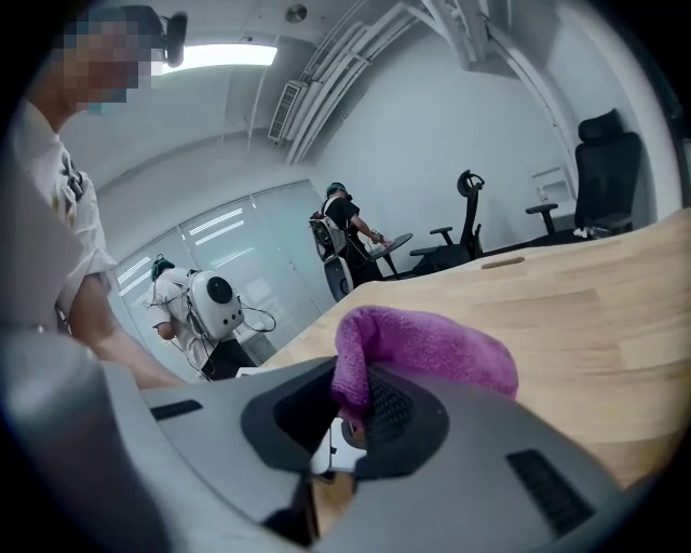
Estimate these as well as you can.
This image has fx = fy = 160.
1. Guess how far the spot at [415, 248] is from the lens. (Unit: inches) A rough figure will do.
Roughly 86 inches.
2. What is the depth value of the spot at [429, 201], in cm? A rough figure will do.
Somewhere near 173 centimetres.
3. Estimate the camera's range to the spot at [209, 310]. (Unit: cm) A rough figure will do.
It's 73 centimetres away.
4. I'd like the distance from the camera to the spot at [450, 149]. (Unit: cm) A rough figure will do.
126 centimetres from the camera.
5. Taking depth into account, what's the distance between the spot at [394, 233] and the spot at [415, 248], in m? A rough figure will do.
Estimated: 0.37 metres.
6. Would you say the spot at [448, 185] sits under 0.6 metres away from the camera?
nope
